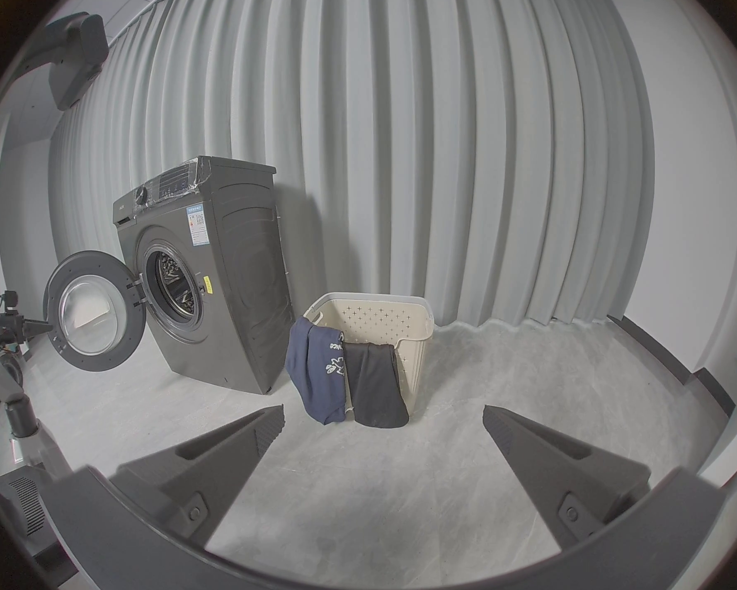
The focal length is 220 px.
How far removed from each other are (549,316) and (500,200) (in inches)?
30.85

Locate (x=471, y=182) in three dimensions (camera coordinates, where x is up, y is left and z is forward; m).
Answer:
(0.523, -0.471, 0.865)

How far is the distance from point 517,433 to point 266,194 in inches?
36.70

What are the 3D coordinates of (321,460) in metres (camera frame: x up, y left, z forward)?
(-0.493, 0.144, 0.536)

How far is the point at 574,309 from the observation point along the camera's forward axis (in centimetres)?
101.7

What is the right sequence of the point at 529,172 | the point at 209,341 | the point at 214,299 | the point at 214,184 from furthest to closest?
the point at 529,172 > the point at 209,341 > the point at 214,299 > the point at 214,184

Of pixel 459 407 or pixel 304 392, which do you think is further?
pixel 459 407

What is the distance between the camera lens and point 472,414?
25.66 inches

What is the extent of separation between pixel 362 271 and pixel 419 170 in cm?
55.3

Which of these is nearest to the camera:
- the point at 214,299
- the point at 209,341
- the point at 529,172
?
the point at 214,299

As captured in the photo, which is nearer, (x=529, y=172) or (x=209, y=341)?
(x=209, y=341)

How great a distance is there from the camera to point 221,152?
868 millimetres

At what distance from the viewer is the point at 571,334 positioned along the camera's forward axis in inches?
39.29

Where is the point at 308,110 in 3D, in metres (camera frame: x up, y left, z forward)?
(0.845, 0.284, 0.783)

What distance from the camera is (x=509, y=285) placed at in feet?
3.471

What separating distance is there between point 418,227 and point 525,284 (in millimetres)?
670

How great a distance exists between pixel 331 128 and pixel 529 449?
1.122 metres

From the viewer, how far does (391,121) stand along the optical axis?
0.800 m

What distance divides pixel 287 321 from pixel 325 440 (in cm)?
54.7

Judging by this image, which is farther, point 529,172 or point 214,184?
point 529,172

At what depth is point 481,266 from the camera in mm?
1006

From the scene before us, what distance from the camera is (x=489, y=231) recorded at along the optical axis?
92.2 cm

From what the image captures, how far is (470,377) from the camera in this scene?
2.682 feet
